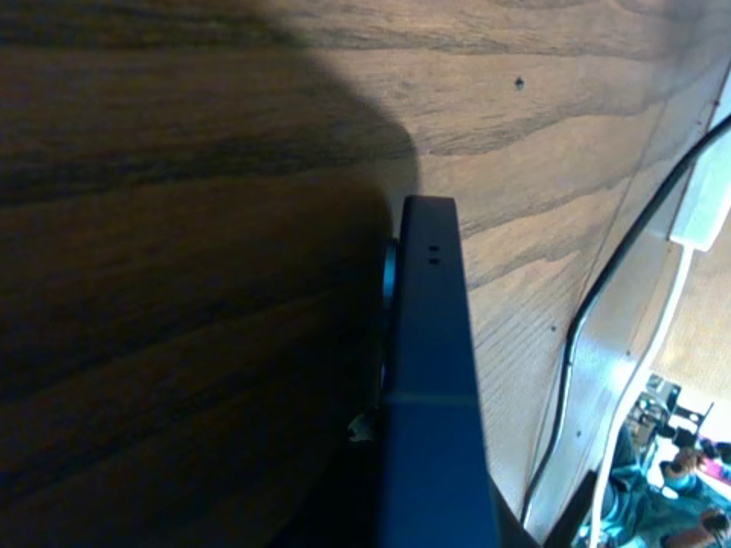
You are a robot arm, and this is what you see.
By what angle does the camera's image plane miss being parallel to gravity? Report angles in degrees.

35 degrees

